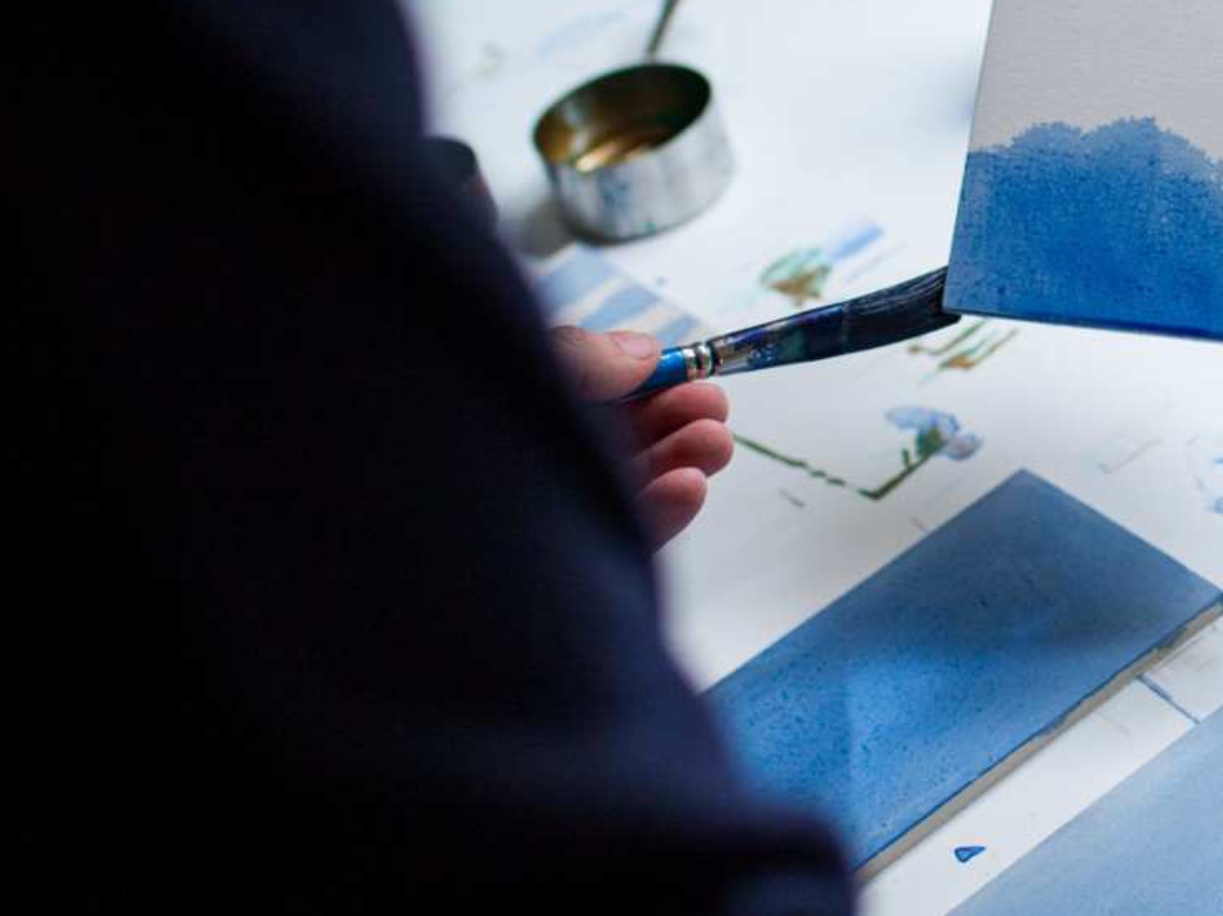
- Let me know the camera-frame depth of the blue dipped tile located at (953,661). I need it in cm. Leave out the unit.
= 93.5
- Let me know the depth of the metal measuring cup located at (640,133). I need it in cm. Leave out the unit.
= 118.7
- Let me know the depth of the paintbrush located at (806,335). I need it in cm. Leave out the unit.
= 102.0
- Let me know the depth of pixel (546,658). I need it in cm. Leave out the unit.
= 61.8
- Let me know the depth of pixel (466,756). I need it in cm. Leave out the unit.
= 60.6
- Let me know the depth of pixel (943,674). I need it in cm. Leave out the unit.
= 93.1
